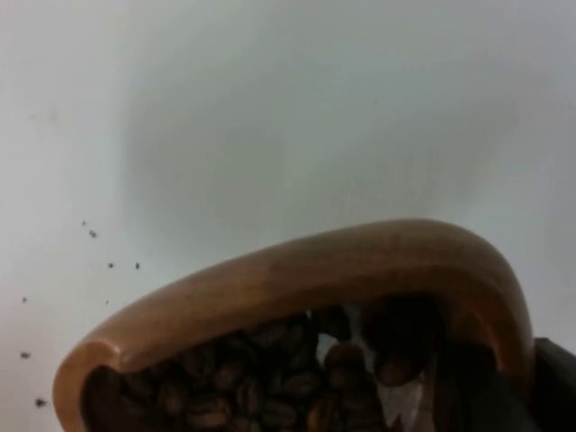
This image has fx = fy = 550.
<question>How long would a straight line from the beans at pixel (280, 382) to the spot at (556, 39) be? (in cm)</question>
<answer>Approximately 12.0 centimetres.</answer>
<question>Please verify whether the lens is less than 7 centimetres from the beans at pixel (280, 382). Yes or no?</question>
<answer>no</answer>
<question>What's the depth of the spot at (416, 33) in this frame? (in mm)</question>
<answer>The spot at (416, 33) sits about 156 millimetres away.</answer>
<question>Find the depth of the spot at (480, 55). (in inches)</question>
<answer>Roughly 6.2 inches.</answer>
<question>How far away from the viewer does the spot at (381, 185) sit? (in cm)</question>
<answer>It's roughly 16.9 centimetres from the lens.</answer>
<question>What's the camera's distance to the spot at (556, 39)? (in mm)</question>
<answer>The camera is 153 millimetres from the spot at (556, 39).</answer>
